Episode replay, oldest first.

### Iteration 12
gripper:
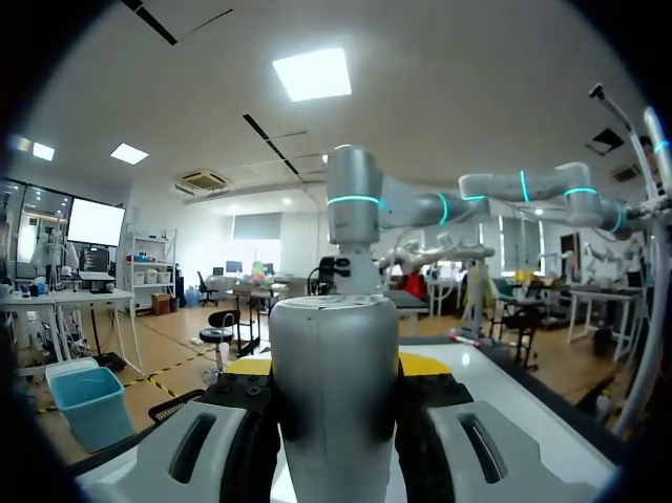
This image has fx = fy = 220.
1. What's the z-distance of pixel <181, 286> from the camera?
The distance from the camera to pixel <181, 286> comes out to 402 cm.
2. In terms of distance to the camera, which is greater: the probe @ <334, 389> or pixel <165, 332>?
Of the probe @ <334, 389> and pixel <165, 332>, the camera is farther from pixel <165, 332>.

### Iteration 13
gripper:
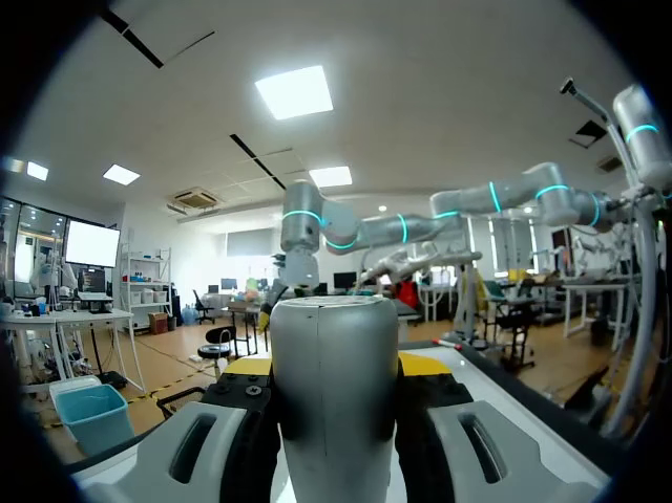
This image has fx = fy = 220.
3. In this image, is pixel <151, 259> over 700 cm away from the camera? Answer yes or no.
no
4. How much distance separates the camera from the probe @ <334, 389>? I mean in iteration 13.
Judging by eye, the probe @ <334, 389> is 7 cm from the camera.
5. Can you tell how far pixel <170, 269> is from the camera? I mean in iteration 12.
The z-distance from the camera to pixel <170, 269> is 383 cm.
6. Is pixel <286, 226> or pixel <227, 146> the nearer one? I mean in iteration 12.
Of the two, pixel <286, 226> and pixel <227, 146>, the one nearest the camera is pixel <227, 146>.
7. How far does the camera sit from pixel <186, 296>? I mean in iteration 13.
Relative to the camera, pixel <186, 296> sits at a depth of 444 cm.
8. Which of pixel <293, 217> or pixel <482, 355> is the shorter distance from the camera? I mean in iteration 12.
Comparing how far pixel <293, 217> and pixel <482, 355> are from the camera, the nearer is pixel <482, 355>.
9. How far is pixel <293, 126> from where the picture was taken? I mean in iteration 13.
Judging by eye, pixel <293, 126> is 207 cm from the camera.
